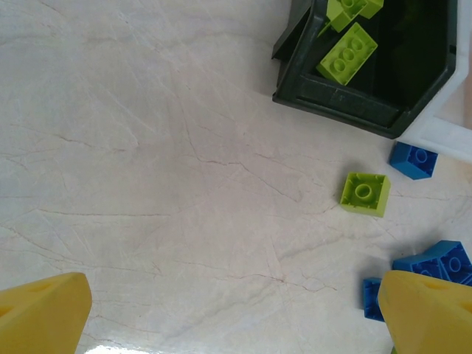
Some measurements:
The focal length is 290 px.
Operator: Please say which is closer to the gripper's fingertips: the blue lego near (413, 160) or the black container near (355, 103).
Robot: the black container
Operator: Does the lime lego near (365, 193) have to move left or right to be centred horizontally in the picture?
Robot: left
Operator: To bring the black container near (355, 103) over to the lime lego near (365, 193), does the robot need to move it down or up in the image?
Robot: down
